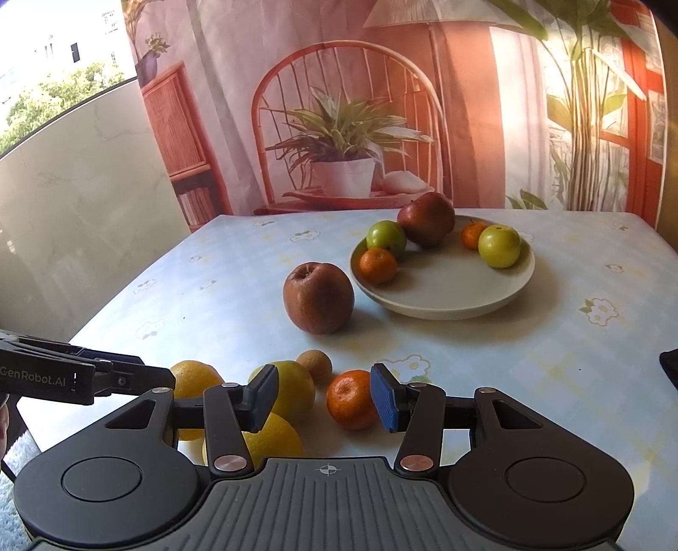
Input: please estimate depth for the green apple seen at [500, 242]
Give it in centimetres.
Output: 28.1 centimeters
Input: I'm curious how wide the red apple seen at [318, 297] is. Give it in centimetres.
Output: 6.3 centimeters
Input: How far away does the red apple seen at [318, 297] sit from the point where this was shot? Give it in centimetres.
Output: 26.0 centimeters
